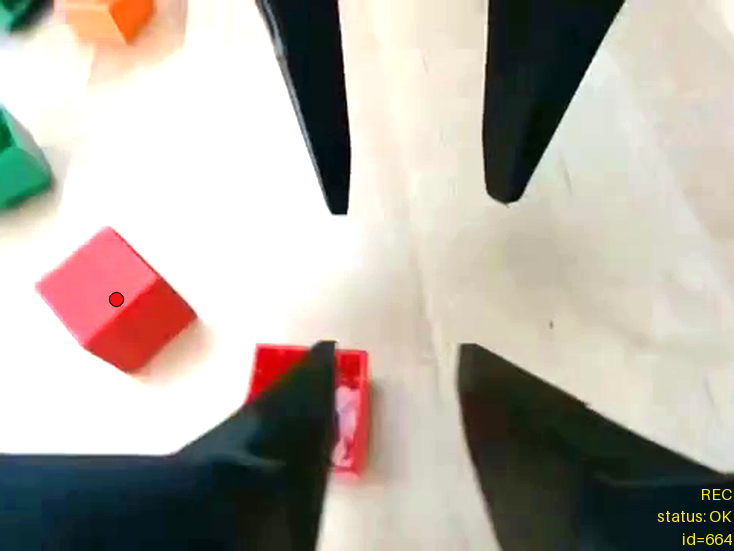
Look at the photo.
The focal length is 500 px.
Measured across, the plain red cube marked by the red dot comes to 40 mm.
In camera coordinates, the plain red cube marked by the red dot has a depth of 144 mm.
